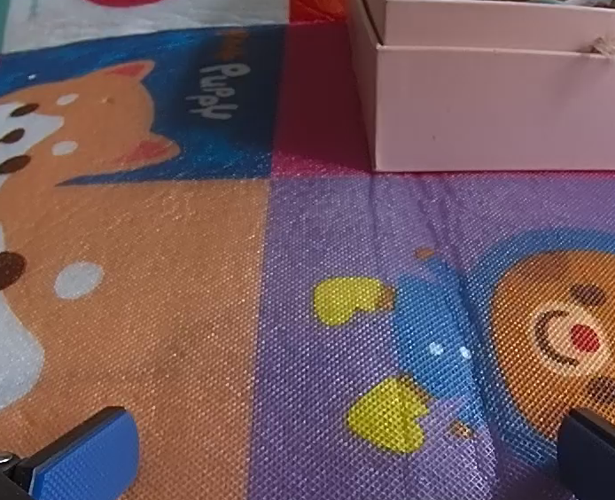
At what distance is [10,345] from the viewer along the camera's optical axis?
0.184 meters

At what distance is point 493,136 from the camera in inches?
9.52

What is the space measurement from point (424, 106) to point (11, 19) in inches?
13.16

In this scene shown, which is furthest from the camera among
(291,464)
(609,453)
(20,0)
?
(20,0)

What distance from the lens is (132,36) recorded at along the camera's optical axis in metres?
0.398

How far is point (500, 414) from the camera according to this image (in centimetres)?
16.0

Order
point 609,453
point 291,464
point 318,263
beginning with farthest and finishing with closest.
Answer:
1. point 318,263
2. point 291,464
3. point 609,453

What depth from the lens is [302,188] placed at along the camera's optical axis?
0.247 metres

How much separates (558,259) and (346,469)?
0.108 m

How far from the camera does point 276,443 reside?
0.155m

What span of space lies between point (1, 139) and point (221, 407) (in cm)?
20.8

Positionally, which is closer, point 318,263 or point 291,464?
point 291,464

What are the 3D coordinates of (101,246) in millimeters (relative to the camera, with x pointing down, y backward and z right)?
(-1, -221, -71)

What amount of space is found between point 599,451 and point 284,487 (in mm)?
70

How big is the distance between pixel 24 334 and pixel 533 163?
0.639 ft

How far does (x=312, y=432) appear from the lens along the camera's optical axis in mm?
158

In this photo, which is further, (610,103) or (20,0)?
(20,0)

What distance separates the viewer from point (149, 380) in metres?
0.173

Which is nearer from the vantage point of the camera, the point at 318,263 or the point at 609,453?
the point at 609,453

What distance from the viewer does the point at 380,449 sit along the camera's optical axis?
153mm

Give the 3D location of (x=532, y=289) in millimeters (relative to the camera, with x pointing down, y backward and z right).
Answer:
(12, -198, 70)

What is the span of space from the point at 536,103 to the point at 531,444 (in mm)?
135

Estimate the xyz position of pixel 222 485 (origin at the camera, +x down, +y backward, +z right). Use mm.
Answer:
(54, -146, -20)
